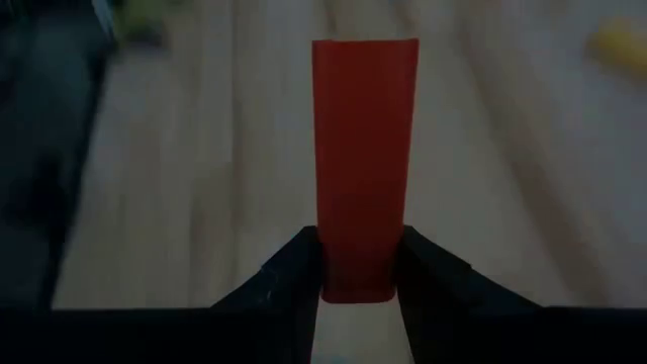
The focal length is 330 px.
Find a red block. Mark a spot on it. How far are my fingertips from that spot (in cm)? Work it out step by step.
Where the fingertips would meet: at (358, 240), depth ≈ 10.9 cm
Red block: at (362, 70), depth ≈ 7.7 cm
Forward = object depth - fingertip depth = 7.7 - 10.9 = -3.2 cm
Right of the fingertips ≈ -0.2 cm
Down from the fingertips ≈ -4.5 cm
Total distance = √(forward² + right² + down²) = √((-3.2)² + (-0.2)² + (-4.5)²) = 5.5 cm
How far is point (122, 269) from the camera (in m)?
0.320
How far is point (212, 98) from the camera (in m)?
0.390
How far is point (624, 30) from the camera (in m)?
0.303
